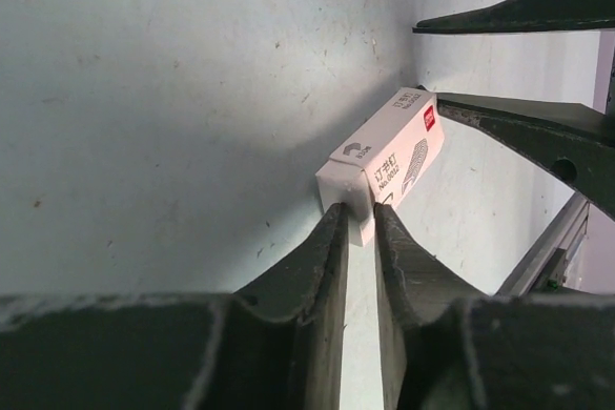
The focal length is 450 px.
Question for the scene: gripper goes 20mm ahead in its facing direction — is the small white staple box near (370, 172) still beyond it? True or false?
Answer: false
